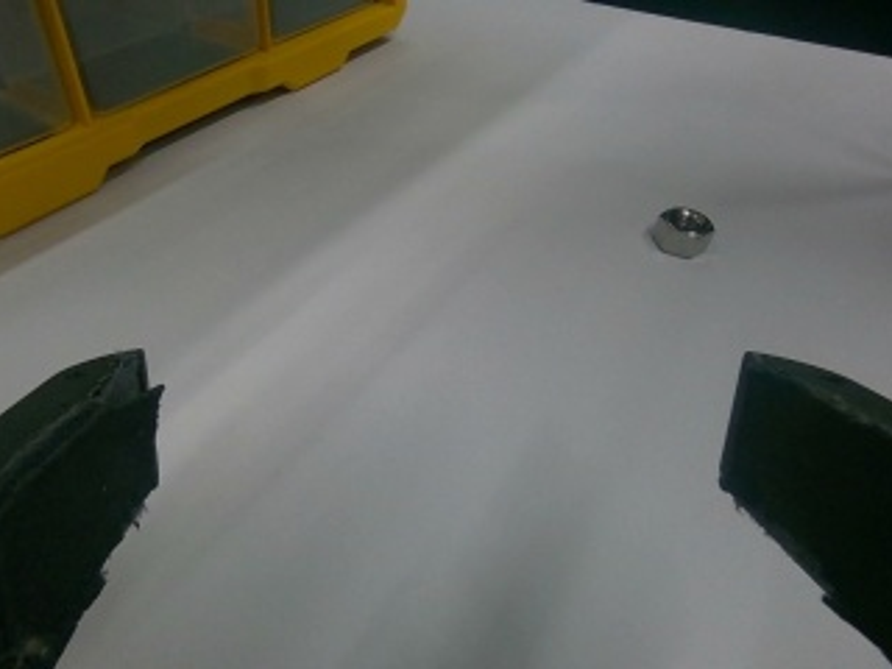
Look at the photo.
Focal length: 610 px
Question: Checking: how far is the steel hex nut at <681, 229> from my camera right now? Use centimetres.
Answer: 25.8 centimetres

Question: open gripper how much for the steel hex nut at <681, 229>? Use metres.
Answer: 0.022 metres

